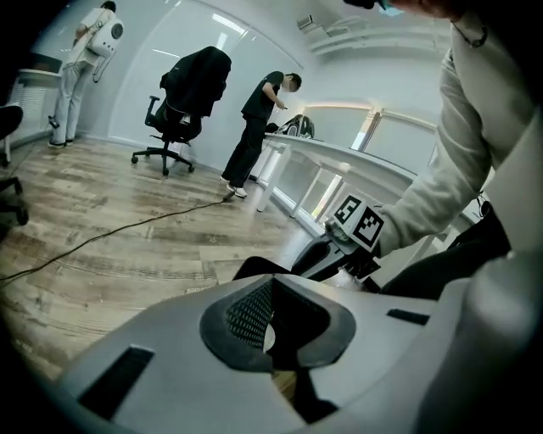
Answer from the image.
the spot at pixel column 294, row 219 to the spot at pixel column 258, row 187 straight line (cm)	86
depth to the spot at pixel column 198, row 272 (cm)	44
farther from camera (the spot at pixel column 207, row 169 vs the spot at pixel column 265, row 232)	spot at pixel column 207, row 169
